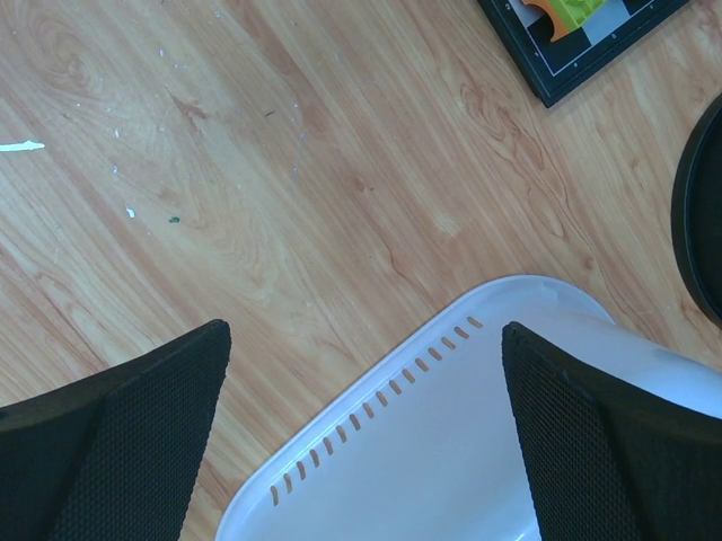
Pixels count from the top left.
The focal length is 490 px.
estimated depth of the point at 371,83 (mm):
313
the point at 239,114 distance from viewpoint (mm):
302
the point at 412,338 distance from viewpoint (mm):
336
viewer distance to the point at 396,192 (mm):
324
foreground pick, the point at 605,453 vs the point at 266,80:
point at 605,453
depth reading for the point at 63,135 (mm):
286
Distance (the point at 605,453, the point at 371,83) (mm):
282
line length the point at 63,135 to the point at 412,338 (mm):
247
